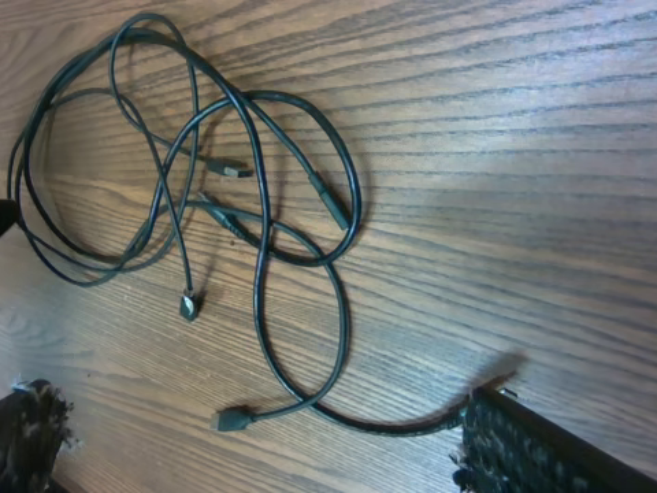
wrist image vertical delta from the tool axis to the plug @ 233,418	174 mm down.
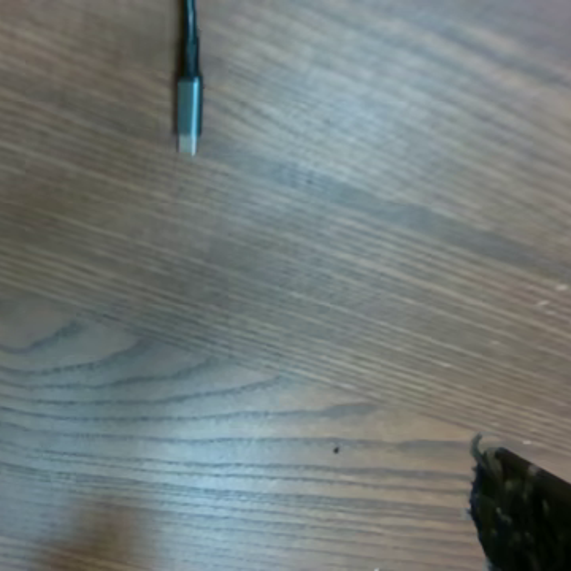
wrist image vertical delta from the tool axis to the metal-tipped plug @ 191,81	56 mm up.
